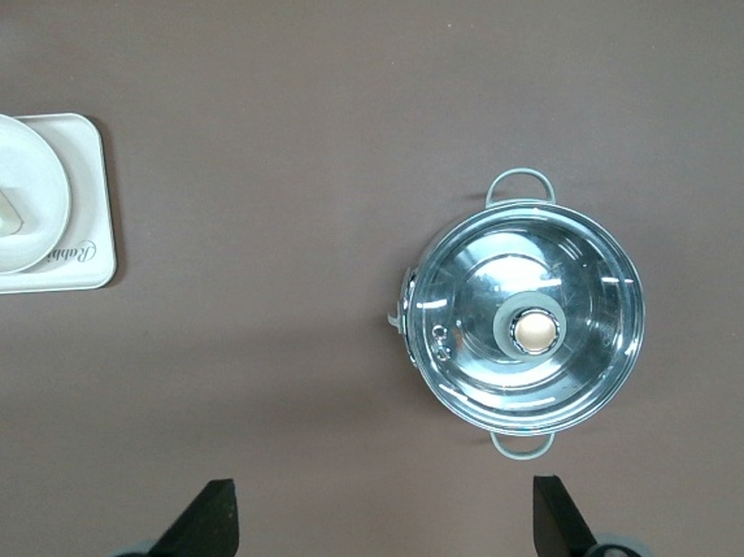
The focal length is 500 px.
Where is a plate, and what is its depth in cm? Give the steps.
Position in the image: (33, 177)
Opposite edges: (35, 133), (35, 262)
Apparent span = 262 - 133 = 129 px
Real span: about 16.3 cm
Depth = focal length * real span / apparent span = 500 * 16.3 / 129 = 63.2 cm
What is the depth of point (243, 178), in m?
0.63
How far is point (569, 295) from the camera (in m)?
0.59
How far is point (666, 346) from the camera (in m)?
0.64
